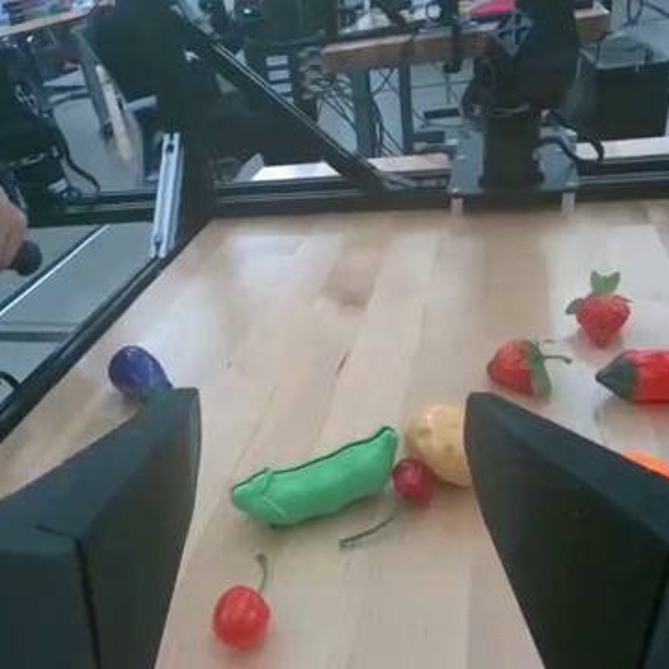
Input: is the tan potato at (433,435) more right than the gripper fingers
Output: yes
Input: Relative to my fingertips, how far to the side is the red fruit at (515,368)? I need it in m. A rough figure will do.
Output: 0.14 meters to the right to line up with the red fruit at (515,368).
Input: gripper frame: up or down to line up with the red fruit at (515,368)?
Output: To aim directly at the red fruit at (515,368), the end effector must shift, in its own frame, down.
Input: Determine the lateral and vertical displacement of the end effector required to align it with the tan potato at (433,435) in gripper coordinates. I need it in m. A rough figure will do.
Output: To line the gripper up with the tan potato at (433,435) in its own frame, it should move 0.07 meters to the right and 0.11 meters down.
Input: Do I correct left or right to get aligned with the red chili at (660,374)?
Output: The answer is right.
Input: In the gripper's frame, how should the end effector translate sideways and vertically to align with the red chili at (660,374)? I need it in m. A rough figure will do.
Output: To center the red chili at (660,374) on the tool axis, the gripper moves 0.21 meters to the right and 0.09 meters down.
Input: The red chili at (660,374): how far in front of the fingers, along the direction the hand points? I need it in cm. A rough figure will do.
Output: 22 centimeters or so.
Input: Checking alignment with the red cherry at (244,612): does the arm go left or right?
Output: Left!
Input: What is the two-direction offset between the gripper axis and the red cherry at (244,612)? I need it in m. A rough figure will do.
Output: The sideways and vertical offset from the gripper's axis to the red cherry at (244,612) is 0.02 meters to the left and 0.16 meters down.
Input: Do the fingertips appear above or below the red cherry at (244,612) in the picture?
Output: The fingertips appear above the red cherry at (244,612) in the picture.
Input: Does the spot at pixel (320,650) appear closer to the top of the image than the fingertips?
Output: No.
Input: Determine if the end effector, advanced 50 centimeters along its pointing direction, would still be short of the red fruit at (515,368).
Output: no
